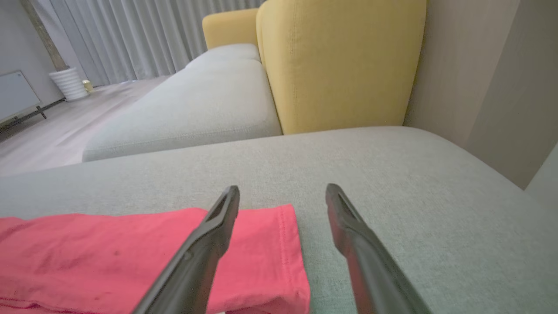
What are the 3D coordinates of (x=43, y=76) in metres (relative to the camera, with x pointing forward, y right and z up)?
(2.477, -2.905, 1.213)

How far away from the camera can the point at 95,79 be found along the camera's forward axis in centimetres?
322.5

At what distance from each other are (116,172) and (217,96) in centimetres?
44.5

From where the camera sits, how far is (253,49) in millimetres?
1926

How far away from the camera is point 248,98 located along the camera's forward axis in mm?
699

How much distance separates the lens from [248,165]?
323mm

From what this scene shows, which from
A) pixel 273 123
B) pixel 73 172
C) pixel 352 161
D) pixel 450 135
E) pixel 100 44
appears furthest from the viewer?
pixel 100 44

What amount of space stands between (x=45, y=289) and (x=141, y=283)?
7.8 centimetres

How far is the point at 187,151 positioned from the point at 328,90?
320 mm

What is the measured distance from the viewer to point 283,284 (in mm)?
157

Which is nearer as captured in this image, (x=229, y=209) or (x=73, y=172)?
(x=229, y=209)

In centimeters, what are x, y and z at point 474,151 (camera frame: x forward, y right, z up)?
(40.6, 37.9, 4.6)

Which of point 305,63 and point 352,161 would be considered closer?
point 352,161

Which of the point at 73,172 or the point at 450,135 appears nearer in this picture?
the point at 73,172

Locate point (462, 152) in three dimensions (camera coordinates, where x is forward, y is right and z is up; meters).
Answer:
(0.340, 0.298, 0.036)

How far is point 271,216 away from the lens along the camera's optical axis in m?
0.206

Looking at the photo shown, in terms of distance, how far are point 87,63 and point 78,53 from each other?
0.164m

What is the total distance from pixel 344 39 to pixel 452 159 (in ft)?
0.960

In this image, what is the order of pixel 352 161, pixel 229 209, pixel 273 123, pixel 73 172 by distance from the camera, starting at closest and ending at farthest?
pixel 229 209
pixel 352 161
pixel 73 172
pixel 273 123

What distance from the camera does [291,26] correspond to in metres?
0.417

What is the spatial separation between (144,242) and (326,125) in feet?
1.446

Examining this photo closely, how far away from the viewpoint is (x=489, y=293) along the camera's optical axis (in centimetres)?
15.8

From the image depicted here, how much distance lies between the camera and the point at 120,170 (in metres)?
0.355
